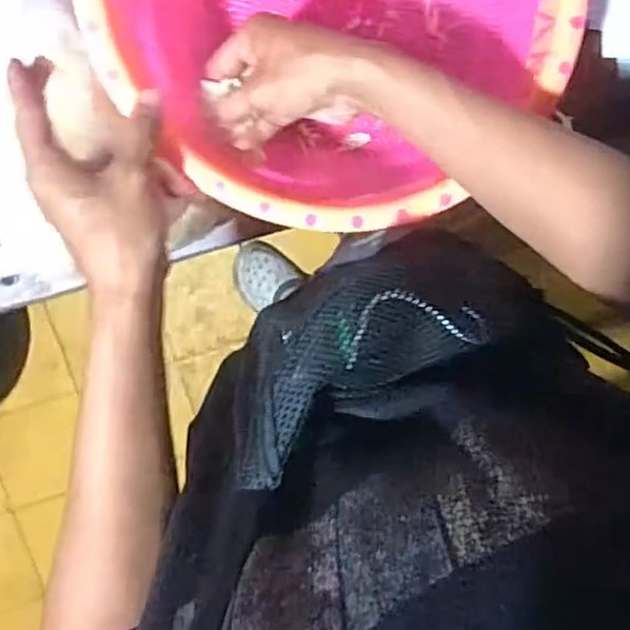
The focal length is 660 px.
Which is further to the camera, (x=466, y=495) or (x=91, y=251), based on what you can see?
(x=91, y=251)

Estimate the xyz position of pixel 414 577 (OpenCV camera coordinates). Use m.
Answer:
(0.037, 0.092, 0.240)

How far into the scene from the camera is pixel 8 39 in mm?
547

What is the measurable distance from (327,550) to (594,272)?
209 mm

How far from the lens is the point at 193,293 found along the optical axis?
53.64 inches

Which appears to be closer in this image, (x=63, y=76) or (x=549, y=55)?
(x=549, y=55)

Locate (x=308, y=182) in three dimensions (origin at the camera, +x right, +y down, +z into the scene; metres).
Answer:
(-0.003, -0.104, 0.512)

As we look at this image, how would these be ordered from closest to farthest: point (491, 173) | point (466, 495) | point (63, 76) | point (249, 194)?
point (466, 495)
point (491, 173)
point (249, 194)
point (63, 76)

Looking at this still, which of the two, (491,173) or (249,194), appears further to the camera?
(249,194)

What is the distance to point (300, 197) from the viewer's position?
50.6 centimetres

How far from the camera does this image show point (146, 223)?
393mm

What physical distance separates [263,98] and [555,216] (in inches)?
7.90

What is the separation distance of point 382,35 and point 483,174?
0.725ft

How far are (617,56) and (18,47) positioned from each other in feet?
1.666

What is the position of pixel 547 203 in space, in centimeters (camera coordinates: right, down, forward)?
(13.8, -6.6, 37.1)

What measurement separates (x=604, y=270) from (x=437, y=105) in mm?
140

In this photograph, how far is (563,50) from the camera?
0.415m

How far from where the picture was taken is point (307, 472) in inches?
14.07

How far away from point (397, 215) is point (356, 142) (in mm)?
149

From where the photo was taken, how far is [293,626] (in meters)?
0.264

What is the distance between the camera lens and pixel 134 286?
1.282ft

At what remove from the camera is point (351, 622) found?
248mm

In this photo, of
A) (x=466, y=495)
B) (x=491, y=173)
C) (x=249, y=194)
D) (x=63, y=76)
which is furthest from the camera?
(x=63, y=76)
